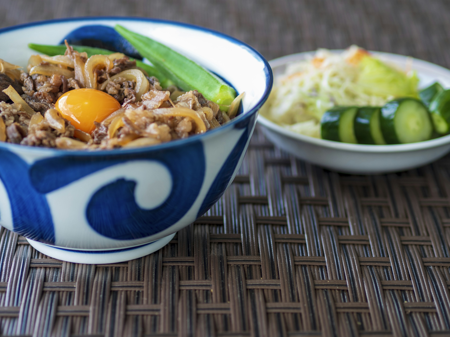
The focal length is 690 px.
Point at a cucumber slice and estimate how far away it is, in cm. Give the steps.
Position in the image: (405, 121)
Edges: (380, 118), (431, 125)
Size in pixels = √((431 − 380)² + (125 − 118)²) = 51 px
Real size ≈ 2.7 cm
Distance from the camera = focal length × real size ÷ size in pixels = 690 × 2.7 ÷ 51 = 36.5 cm
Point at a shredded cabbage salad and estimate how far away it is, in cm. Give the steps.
Position in the image: (334, 87)
Edges: (263, 107), (415, 71)
Size in pixels = √((415 − 263)² + (107 − 71)²) = 156 px
Real size ≈ 9.6 cm
Distance from the camera = focal length × real size ÷ size in pixels = 690 × 9.6 ÷ 156 = 42.5 cm
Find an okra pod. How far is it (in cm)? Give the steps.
Position in the image: (99, 51)
Edges: (28, 44), (173, 83)
Size in pixels = √((173 − 28)² + (83 − 44)²) = 150 px
Real size ≈ 7.3 cm
Distance from the camera = focal length × real size ÷ size in pixels = 690 × 7.3 ÷ 150 = 33.6 cm
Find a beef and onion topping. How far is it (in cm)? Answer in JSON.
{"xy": [85, 102], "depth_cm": 29.2}
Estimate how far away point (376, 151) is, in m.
0.338
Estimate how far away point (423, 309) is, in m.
0.278
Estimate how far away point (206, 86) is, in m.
0.315
